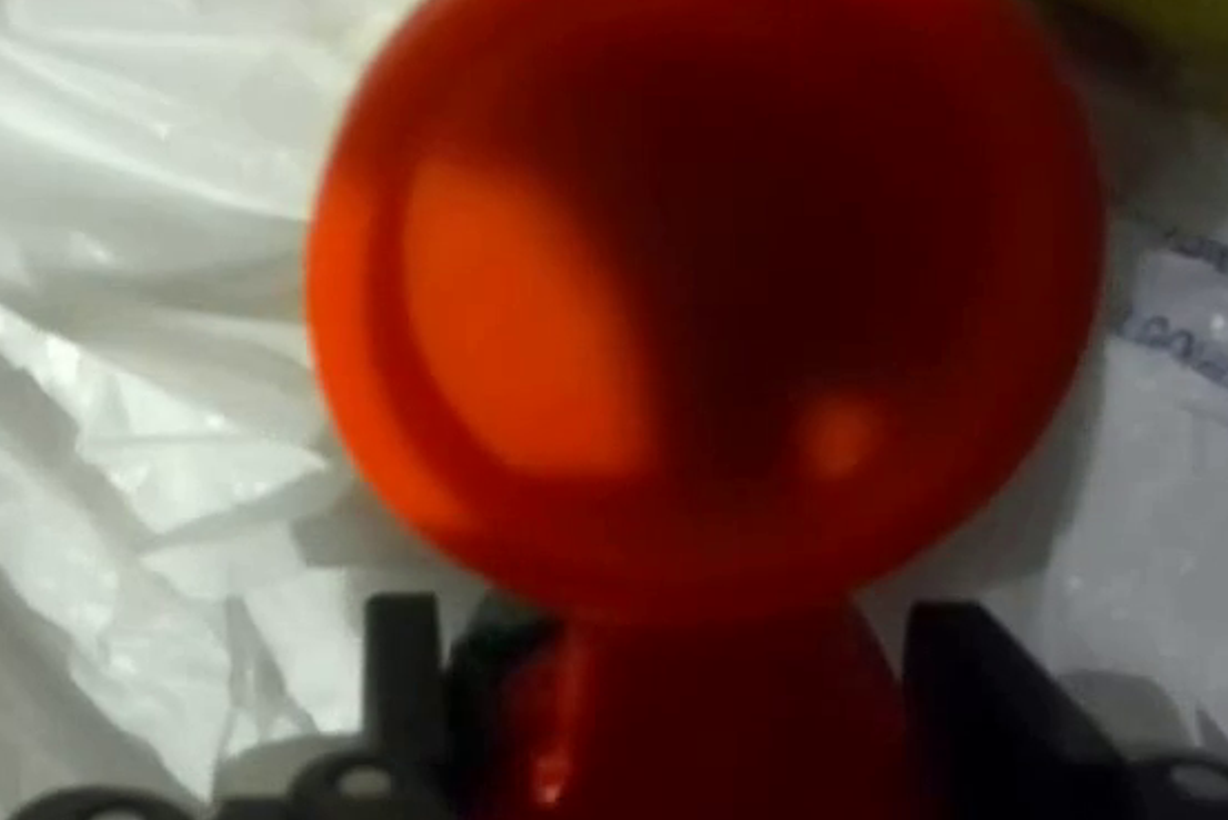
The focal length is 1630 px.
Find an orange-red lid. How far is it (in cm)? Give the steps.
Position in the image: (707, 227)
Edges: (309, 247), (1100, 247)
Size in pixels = 1100 - 309 = 791 px
True size ≈ 5.0 cm
Distance = focal length × true size / size in pixels = 1630 × 5.0 / 791 = 10.3 cm
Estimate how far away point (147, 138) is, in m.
0.154
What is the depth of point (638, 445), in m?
0.113
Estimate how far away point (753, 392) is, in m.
0.111
